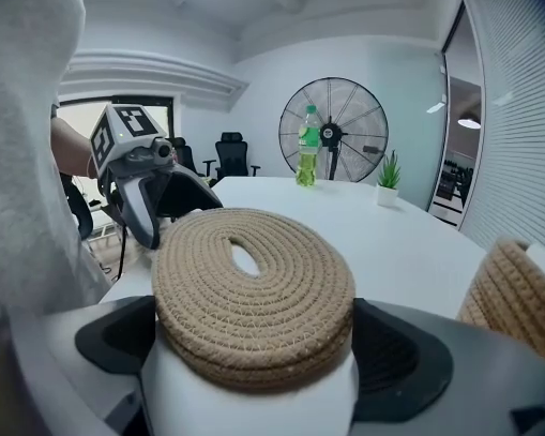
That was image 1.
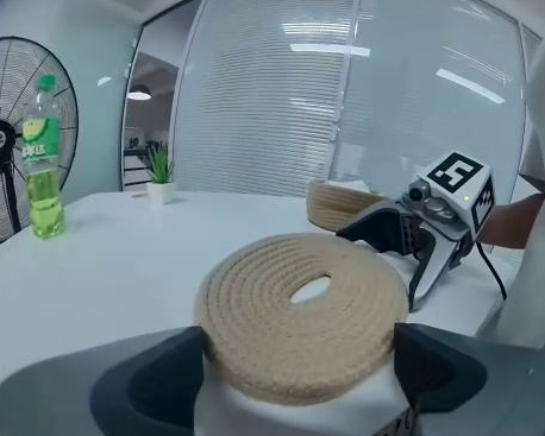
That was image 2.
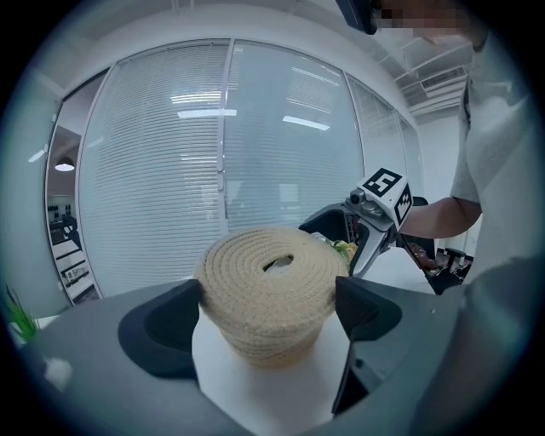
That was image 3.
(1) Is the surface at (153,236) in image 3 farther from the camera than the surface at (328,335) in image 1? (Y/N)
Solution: Y.
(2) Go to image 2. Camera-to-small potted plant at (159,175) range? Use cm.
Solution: 37.9 centimeters.
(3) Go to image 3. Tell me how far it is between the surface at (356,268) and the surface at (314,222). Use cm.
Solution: 12.8 centimeters.
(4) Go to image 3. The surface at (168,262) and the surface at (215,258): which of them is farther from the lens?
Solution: The surface at (168,262).
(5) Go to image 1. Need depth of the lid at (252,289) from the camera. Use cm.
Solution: 10.7 centimeters.
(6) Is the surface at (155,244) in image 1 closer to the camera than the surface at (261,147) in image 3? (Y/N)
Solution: Y.
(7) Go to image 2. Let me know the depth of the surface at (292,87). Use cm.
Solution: 86.4 centimeters.
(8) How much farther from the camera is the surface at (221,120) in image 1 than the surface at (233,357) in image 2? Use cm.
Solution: 253.1 centimeters.
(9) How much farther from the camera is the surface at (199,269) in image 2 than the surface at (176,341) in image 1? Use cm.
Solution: 10.8 centimeters.
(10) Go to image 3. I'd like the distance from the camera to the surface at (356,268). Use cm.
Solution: 14.0 centimeters.
